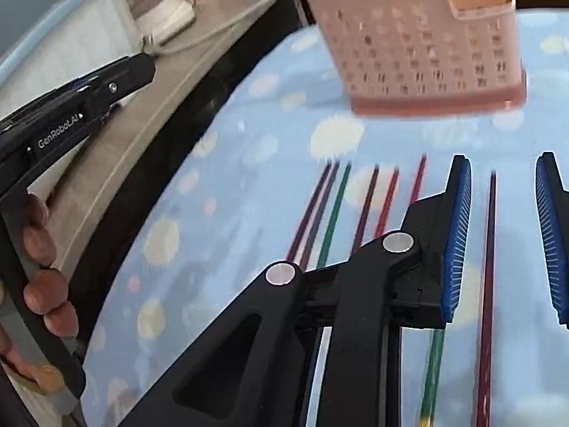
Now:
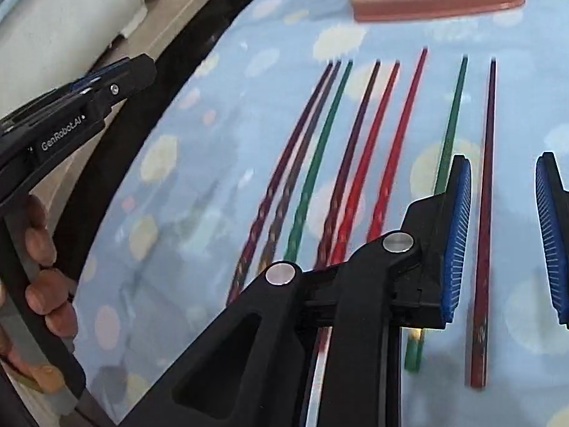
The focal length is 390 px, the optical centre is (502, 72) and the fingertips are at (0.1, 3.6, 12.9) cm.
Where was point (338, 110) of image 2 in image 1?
[338, 218]
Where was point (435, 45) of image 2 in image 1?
[434, 151]
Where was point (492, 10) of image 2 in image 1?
[492, 110]
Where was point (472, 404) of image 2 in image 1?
out of view
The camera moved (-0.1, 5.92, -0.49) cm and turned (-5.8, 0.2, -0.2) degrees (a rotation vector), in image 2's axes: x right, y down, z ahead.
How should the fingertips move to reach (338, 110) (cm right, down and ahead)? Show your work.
Match in image 1: (338, 218)
Lens distortion: too large to triangulate
Depth by eye ~ 30.2 cm
Right of the camera ~ -13.6 cm
Down from the camera ~ 3.2 cm
Offset = (right, down, depth) - fingertips = (-13.6, 3.2, 30.2) - (0.1, 3.6, 12.9) = (-13.7, -0.4, 17.3) cm
Between the fingers? no
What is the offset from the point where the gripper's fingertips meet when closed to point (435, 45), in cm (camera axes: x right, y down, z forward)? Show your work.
Match in image 1: (434, 151)
Lens distortion: small
Without the rotation = (434, 151) rotated by (5.8, -0.2, 0.2) degrees = (433, 110)
Parallax in y = 110 - 45 = 65 px
Pixels from centre = 110 - 72 = 38 px
Depth = (focal length * move down - pixels from centre * move ahead) / parallax = (390 * 5.92 - 38 * (-0.49)) / 65 = (2308.8 - (-18.62)) / 65 = 2327.42 / 65 = 35.8 cm
Right of the camera ~ -6.3 cm
Down from the camera ~ -2.5 cm
Offset = (right, down, depth) - fingertips = (-6.3, -2.5, 35.8) - (0.1, 3.6, 12.9) = (-6.4, -6.1, 22.9) cm
Between the fingers? no
